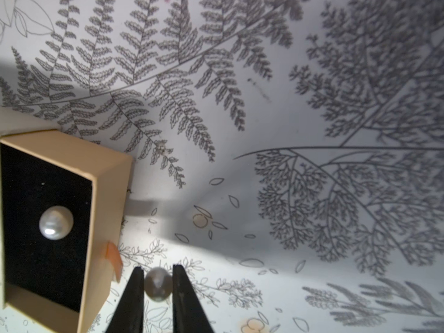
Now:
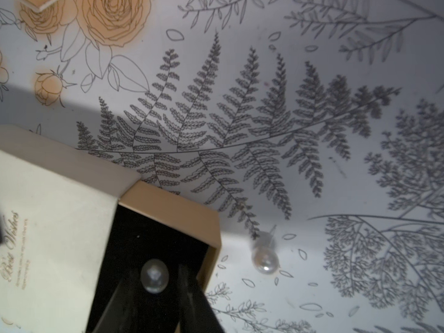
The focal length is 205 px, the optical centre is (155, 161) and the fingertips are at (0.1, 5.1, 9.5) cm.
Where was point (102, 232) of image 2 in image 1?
out of view
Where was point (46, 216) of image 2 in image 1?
out of view
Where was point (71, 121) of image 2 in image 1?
out of view
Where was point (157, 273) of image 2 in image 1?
[56, 218]
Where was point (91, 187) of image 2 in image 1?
out of view
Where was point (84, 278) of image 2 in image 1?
out of view
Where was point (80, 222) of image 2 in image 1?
out of view
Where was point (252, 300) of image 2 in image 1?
[189, 257]
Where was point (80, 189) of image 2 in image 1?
out of view
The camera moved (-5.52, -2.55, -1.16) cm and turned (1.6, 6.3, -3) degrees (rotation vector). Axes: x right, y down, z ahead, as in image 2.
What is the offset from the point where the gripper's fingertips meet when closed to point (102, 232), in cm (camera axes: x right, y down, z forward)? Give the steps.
Same point in image 1: out of view, so can't triangulate
Depth ~ 9.1 cm
Right of the camera ~ -2.3 cm
Down from the camera ~ 2.9 cm
Offset = (right, down, depth) - fingertips = (-2.3, 2.9, 9.1) - (0.1, 5.1, 9.5) = (-2.4, -2.2, -0.4) cm
Would the fingertips close on that exact spot? no
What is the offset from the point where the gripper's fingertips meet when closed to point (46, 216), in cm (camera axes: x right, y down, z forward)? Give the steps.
Same point in image 1: out of view, so can't triangulate
Depth ~ 9.5 cm
Right of the camera ~ -5.0 cm
Down from the camera ~ 2.4 cm
Offset = (right, down, depth) - fingertips = (-5.0, 2.4, 9.5) - (0.1, 5.1, 9.5) = (-5.1, -2.7, 0.0) cm
Would the fingertips close on that exact spot? no
